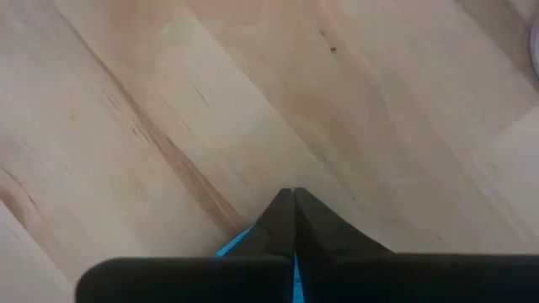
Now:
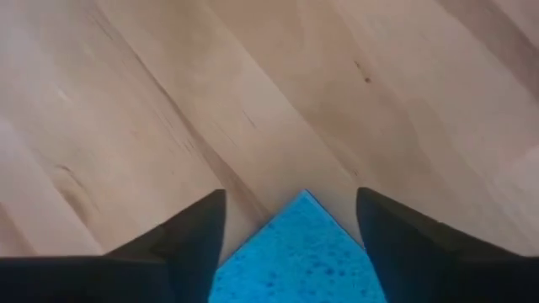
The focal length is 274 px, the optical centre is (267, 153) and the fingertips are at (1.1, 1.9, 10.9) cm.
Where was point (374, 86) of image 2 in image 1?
[342, 58]
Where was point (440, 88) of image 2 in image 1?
[414, 58]
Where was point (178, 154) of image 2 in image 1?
[125, 140]
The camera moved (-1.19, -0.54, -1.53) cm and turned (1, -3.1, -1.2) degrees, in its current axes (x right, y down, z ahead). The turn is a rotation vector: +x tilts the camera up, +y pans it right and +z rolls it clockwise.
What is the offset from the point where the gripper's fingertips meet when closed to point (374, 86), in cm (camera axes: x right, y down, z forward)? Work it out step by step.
In image 1: (342, 58)
Lens distortion: small
Without the rotation = (342, 58) rotated by (-1, 3.1, 1.2) degrees = (360, 64)
Shift in y = 64 - 86 = -22 px
Pixels from centre = 64 - 153 = -89 px
Depth = (focal length * move down - pixels from centre * move ahead) / shift = (274 * (-0.54) - (-89) * (-1.53)) / (-22) = (-147.96 - 136.17) / (-22) = -284.13 / (-22) = 12.9 cm
Right of the camera = (x - centre x) * depth / focal length = (374 - 267) * 12.9 / 274 = 5.0 cm
Down from the camera = (y - centre y) * depth / focal length = (86 - 153) * 12.9 / 274 = -3.2 cm
Offset = (right, down, depth) - fingertips = (5.0, -3.2, 12.9) - (1.1, 1.9, 10.9) = (3.9, -5.1, 2.0) cm
Is that point where the fingertips would close? no
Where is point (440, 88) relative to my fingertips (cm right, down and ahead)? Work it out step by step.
In image 1: (414, 58)
Lens distortion: small
Without the rotation = (414, 58) rotated by (-1, 3.1, 1.2) degrees = (435, 64)
Shift in y = 64 - 88 = -24 px
Pixels from centre = 64 - 153 = -89 px
Depth = (focal length * move down - pixels from centre * move ahead) / shift = (274 * (-0.54) - (-89) * (-1.53)) / (-24) = (-147.96 - 136.17) / (-24) = -284.13 / (-24) = 11.8 cm
Right of the camera = (x - centre x) * depth / focal length = (440 - 267) * 11.8 / 274 = 7.5 cm
Down from the camera = (y - centre y) * depth / focal length = (88 - 153) * 11.8 / 274 = -2.8 cm
Offset = (right, down, depth) - fingertips = (7.5, -2.8, 11.8) - (1.1, 1.9, 10.9) = (6.4, -4.7, 0.9) cm
Is that point where the fingertips would close? no
